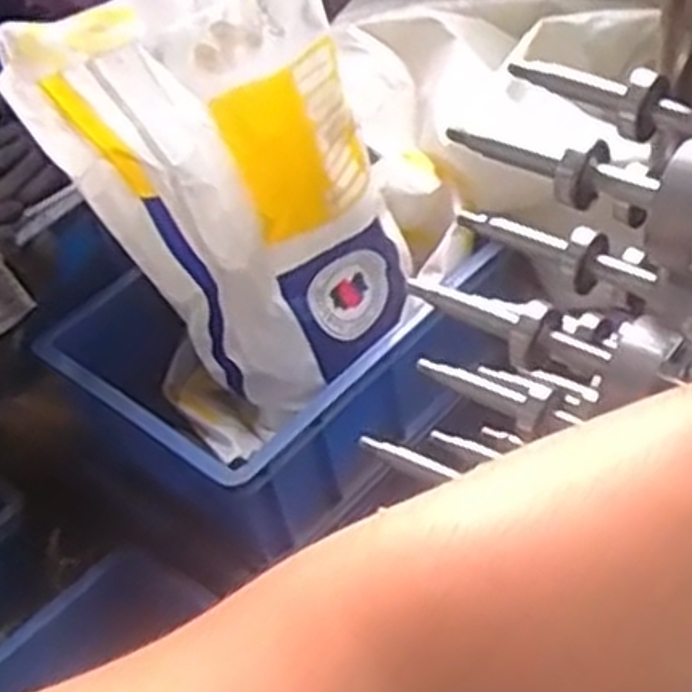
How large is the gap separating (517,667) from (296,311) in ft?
2.409

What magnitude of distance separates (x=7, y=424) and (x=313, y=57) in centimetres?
49.2

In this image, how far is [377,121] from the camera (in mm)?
1106

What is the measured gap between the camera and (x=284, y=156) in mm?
879

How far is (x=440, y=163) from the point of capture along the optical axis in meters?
1.067

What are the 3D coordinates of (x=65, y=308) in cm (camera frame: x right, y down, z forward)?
(-27.0, -3.3, 106.8)

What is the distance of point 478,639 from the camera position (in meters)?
0.267

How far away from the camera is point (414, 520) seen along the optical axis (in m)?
0.284

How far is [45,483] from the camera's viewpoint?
43.79 inches

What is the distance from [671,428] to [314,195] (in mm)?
639

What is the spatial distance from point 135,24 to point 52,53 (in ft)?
0.233

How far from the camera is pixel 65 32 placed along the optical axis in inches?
35.88

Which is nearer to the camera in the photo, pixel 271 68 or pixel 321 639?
pixel 321 639

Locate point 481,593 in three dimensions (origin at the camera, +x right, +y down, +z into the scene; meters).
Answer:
(0.036, 0.065, 0.269)

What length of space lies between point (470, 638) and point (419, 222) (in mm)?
842

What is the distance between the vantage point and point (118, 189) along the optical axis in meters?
0.923

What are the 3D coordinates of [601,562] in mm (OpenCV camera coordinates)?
(69, 59, 277)

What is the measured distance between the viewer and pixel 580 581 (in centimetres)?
27.5

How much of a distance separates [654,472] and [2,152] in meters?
0.976
